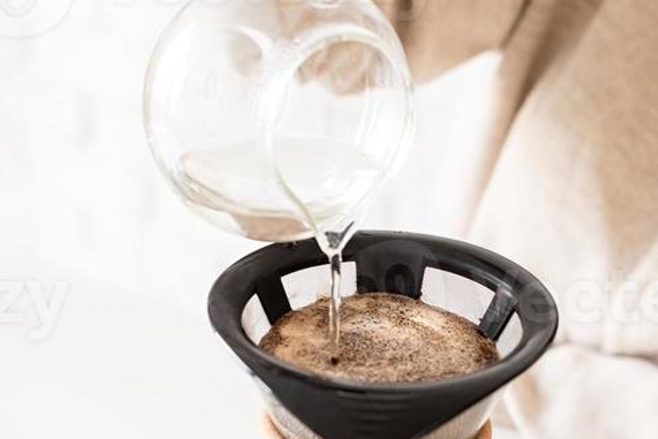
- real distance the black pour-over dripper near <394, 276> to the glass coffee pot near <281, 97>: 8.1 cm.
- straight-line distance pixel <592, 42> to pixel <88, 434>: 31.7 cm.
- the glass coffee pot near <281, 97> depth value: 76.3 cm.
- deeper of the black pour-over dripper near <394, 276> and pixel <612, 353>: Pixel <612, 353>.
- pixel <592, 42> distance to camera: 108.6 cm.
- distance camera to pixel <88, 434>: 101.2 cm.
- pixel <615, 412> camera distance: 100.8 cm.
